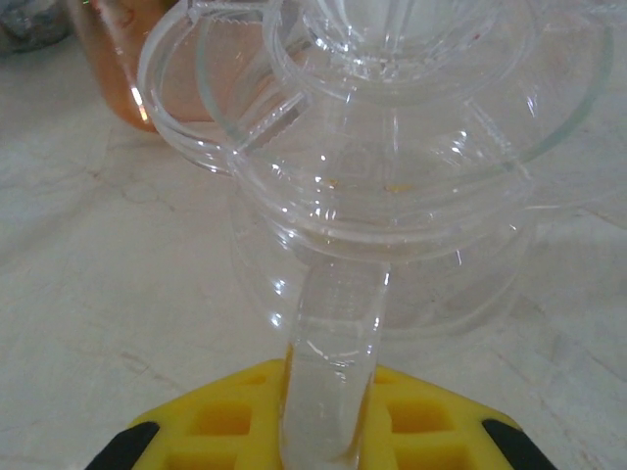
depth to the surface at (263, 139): 18.3 cm
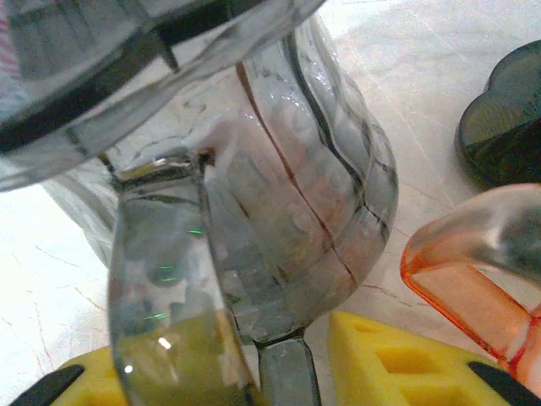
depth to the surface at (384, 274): 11.4 cm
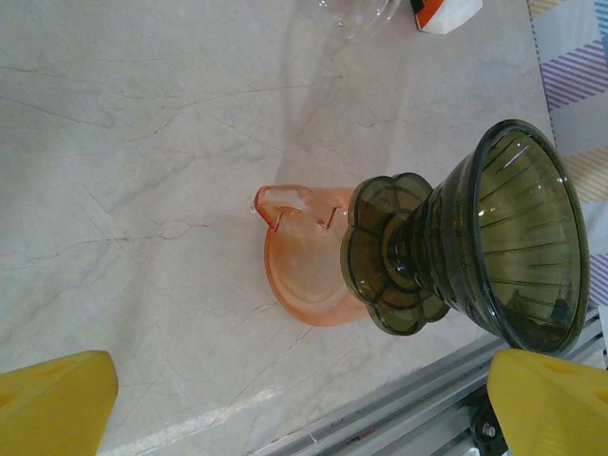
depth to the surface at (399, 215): 21.7 cm
